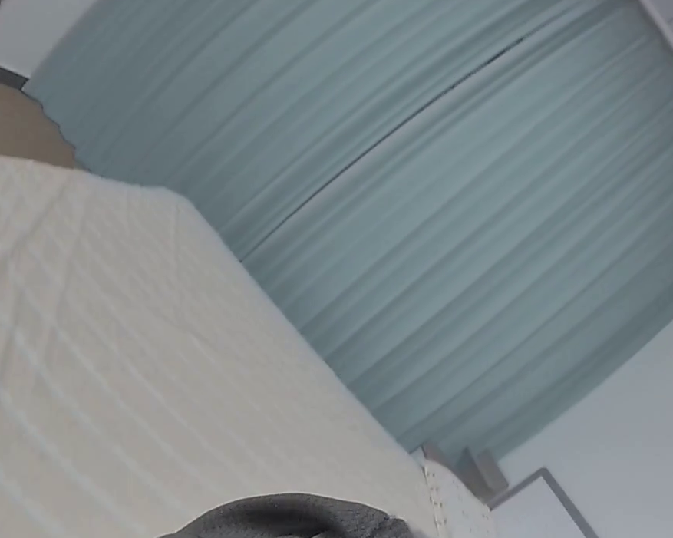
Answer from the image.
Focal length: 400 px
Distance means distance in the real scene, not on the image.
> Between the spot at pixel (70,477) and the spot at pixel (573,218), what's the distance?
2.10 meters
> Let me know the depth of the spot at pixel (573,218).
1.78 meters
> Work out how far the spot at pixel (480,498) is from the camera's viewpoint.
1.67 meters
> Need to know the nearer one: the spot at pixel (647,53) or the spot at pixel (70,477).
the spot at pixel (70,477)
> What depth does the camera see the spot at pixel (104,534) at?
0.35 meters
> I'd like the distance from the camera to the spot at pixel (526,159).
1.77 meters
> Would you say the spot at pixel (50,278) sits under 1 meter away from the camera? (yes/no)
yes
